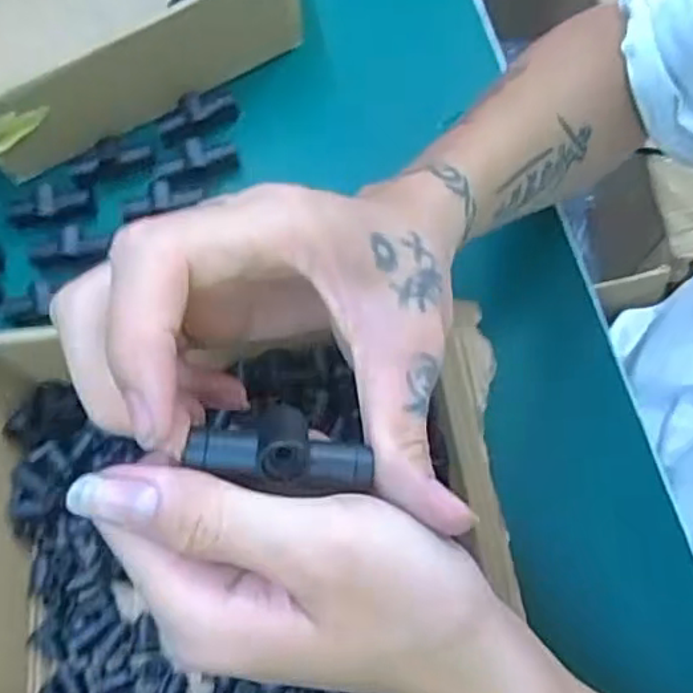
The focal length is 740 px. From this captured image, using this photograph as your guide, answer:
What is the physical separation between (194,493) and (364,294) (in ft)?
0.24

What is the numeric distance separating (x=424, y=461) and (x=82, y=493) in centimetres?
8.7

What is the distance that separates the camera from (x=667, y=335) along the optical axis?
506 millimetres

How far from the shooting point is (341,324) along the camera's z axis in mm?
210

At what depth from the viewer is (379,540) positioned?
0.599 ft

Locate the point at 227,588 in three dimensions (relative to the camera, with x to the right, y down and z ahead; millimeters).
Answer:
(-29, 62, 187)

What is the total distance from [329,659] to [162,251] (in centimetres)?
10.7

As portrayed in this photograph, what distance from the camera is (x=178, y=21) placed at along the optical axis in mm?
430

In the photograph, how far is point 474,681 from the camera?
19.2 cm

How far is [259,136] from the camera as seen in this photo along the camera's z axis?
0.47m

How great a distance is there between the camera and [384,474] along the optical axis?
0.20 meters

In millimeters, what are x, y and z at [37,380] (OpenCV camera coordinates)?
(-156, 19, 388)

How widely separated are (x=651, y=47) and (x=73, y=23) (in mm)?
378

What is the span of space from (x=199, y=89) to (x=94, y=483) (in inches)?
13.96

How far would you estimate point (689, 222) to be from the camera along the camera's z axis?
578 millimetres

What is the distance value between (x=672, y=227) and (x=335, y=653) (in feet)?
1.66

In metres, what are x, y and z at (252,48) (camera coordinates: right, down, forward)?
(-0.057, -0.184, 0.479)

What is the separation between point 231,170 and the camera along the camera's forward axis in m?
0.46
